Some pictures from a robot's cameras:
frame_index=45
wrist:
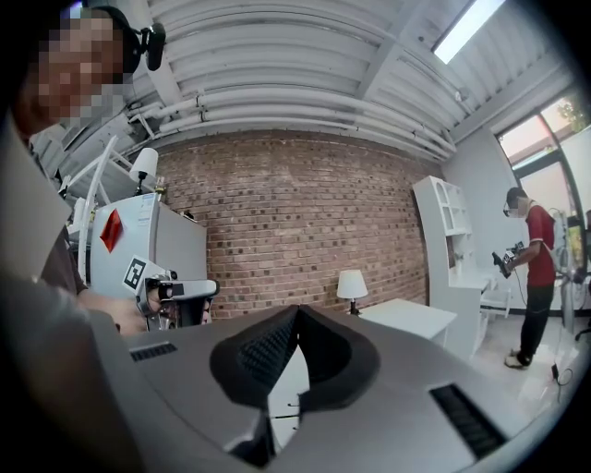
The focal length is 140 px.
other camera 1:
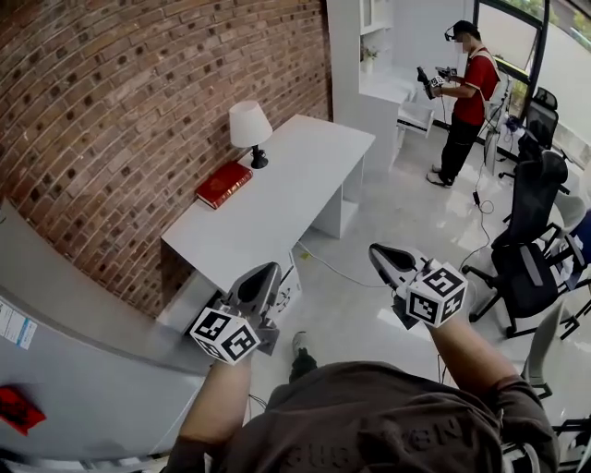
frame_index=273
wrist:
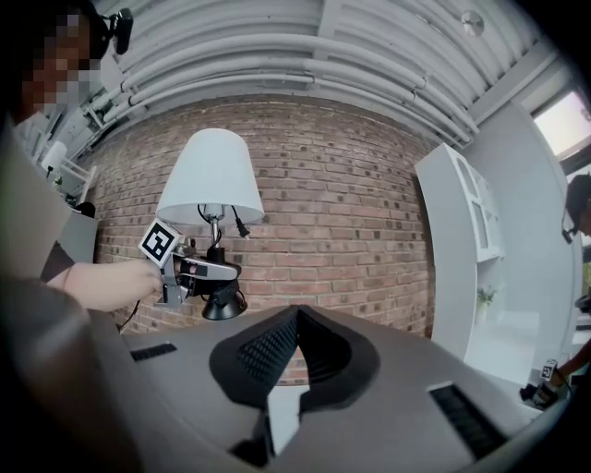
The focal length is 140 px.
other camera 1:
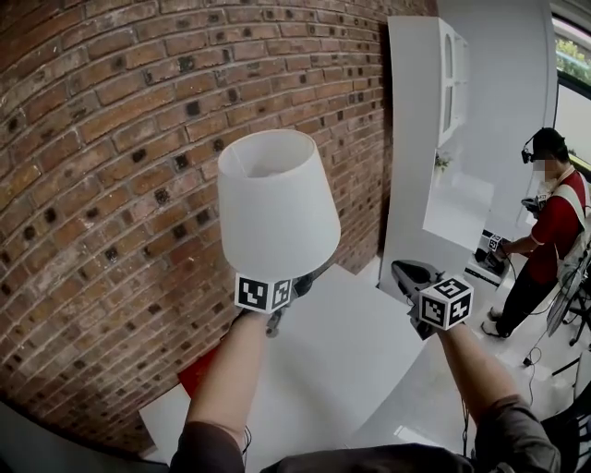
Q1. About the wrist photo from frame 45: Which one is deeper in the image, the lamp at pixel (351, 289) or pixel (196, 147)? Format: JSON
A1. {"answer": "pixel (196, 147)"}

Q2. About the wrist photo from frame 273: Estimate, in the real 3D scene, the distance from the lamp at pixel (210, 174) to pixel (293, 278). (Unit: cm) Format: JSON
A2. {"answer_cm": 48.7}

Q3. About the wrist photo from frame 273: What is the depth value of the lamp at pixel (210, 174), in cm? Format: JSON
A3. {"answer_cm": 18.3}

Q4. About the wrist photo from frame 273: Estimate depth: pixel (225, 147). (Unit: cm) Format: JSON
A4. {"answer_cm": 20.3}

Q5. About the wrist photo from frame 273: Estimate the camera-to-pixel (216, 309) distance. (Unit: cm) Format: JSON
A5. {"answer_cm": 23.9}

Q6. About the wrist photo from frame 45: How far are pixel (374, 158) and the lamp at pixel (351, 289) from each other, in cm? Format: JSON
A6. {"answer_cm": 147.7}

